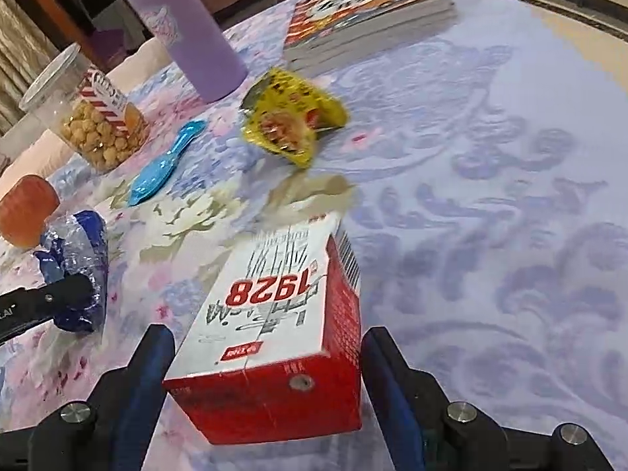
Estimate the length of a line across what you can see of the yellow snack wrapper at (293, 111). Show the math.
Physical size ≈ 4.9 cm
Edges: (270, 150), (311, 83)
Apparent size = sqrt((311 - 270)^2 + (150 - 83)^2) = 79 px
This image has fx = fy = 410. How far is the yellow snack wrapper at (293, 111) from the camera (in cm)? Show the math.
Depth = focal length * physical size / apparent size = 410 * 4.9 / 79 = 25.4 cm
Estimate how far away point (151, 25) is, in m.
0.375
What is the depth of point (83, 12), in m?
2.983
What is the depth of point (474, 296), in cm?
13.5
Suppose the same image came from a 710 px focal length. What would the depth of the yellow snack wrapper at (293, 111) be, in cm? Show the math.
Depth = focal length * physical size / apparent size = 710 * 4.9 / 79 = 44.0 cm
